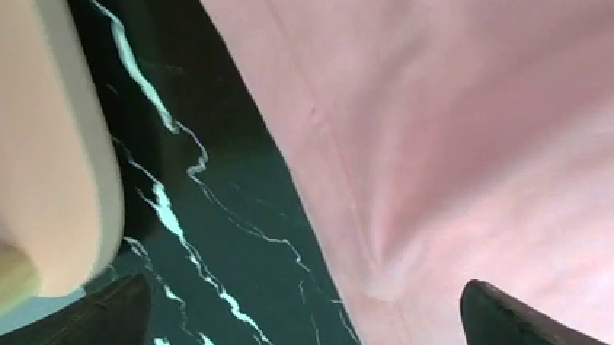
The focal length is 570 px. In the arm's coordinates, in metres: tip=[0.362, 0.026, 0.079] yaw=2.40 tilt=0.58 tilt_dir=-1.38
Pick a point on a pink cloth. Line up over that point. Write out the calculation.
Pink cloth: pixel (508, 69)
Going straight down, the gripper lands at: (401, 184)
Error right in the image ≈ 0.029 m
Error up in the image ≈ 0.047 m
Image right, in the arm's axes = (cos(yaw), sin(yaw)) = (cos(2.40), sin(2.40)) = (-0.737, 0.675)
Image up, in the arm's axes = (-sin(yaw), cos(yaw)) = (-0.675, -0.737)
Move = error right * image right + error up * image up = 0.029 * (-0.737, 0.675) + 0.047 * (-0.675, -0.737) = (-0.053, -0.015) m
Goal = tip + move = (0.362, 0.026) + (-0.053, -0.015) = (0.309, 0.011) m
Length of the move = sqrt((-0.053)^2 + (-0.015)^2) = 0.055 m
Lined up already (within 0.02 m)? 0.055 >= 0.02, so no
